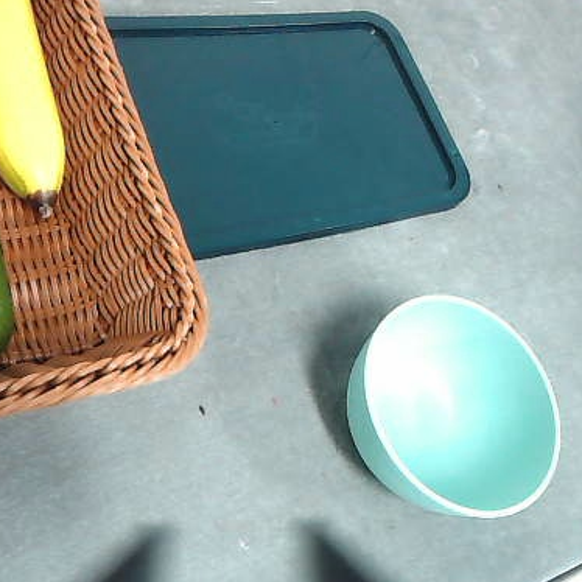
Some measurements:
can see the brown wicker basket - Yes.
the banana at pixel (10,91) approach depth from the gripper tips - 262 mm.
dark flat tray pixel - (277,129)
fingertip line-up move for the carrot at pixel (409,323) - Carrot not found.
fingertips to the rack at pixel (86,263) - No rack in this image.
